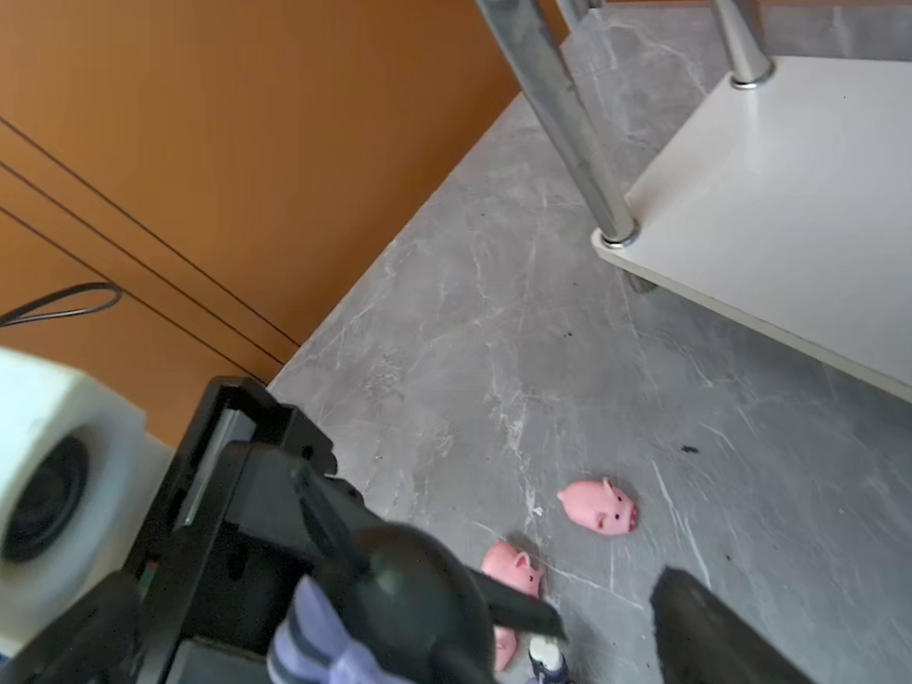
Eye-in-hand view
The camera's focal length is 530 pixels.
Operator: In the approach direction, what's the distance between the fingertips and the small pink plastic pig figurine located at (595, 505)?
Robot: 19.6 centimeters from the fingertips.
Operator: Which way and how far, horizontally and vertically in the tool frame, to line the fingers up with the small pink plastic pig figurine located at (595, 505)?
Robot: It's 14.0 centimeters to the right and 19.2 centimeters down.
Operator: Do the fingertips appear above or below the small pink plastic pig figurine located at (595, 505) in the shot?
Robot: In the shot, the fingertips are below the small pink plastic pig figurine located at (595, 505).
